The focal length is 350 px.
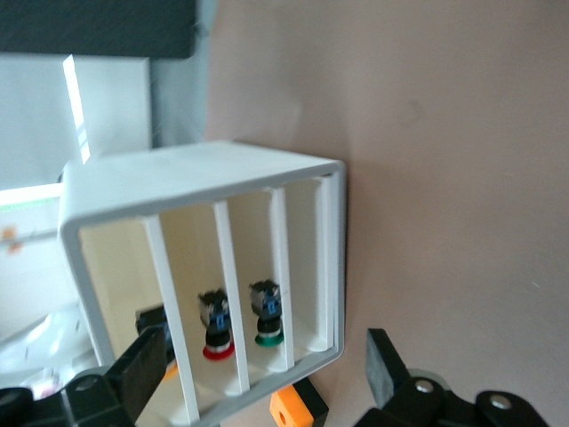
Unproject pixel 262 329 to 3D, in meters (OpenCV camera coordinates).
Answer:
(-0.031, 0.141, 0.432)

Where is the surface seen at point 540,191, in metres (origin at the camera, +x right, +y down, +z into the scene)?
(0.180, -0.018, 0.243)

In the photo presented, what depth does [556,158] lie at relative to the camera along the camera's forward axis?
0.757 ft

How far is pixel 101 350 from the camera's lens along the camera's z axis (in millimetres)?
303

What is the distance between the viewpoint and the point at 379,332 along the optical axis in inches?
5.73

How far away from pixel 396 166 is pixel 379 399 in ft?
0.858

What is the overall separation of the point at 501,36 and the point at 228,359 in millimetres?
414

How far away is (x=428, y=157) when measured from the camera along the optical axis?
0.315m

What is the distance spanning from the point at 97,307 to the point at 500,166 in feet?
1.126

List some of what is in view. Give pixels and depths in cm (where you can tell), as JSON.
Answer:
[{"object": "red-capped button", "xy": [218, 349], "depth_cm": 40.5}, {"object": "drawer", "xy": [120, 267]}]

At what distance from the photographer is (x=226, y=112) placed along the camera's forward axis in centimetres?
67.5

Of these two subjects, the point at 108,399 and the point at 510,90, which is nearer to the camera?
the point at 108,399

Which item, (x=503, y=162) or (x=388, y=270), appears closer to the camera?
(x=503, y=162)

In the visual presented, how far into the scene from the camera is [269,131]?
545 millimetres

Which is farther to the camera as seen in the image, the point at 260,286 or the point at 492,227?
the point at 260,286

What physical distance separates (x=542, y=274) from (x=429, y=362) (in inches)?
6.26

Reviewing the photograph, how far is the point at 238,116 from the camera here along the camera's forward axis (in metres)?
0.632

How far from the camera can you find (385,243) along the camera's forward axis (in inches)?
15.01
